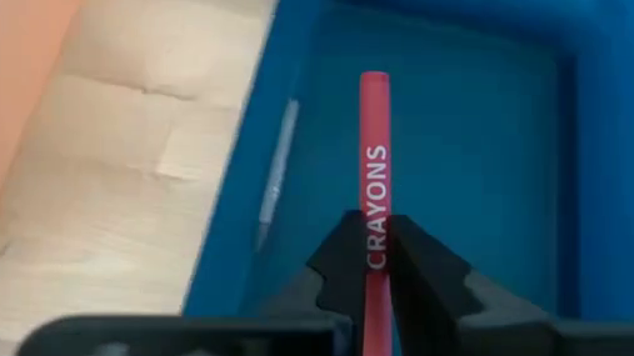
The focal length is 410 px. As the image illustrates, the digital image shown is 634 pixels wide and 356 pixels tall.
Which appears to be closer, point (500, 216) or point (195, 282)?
point (195, 282)

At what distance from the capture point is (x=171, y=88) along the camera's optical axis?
24.7 centimetres

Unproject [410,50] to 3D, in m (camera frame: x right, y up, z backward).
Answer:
(0.060, 0.082, -0.254)

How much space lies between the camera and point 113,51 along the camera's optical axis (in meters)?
0.253

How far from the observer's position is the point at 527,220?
0.223 m

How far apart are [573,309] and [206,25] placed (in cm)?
26.8

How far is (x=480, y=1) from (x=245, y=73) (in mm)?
154

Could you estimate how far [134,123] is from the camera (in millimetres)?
241

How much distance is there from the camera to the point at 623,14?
215mm

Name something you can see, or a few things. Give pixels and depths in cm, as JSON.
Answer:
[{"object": "red crayon", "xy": [374, 148], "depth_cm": 10.1}, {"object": "blue bin", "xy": [592, 123], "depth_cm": 22.4}]

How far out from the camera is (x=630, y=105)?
0.660 feet

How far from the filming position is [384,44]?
25.5 centimetres

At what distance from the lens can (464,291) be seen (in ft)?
0.207

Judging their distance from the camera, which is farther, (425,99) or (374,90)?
(425,99)

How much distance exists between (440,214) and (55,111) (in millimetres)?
229

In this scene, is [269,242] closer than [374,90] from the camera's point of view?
No

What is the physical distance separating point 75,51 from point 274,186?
15.0 centimetres

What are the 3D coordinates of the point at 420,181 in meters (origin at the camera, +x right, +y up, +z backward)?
(0.060, -0.002, -0.231)
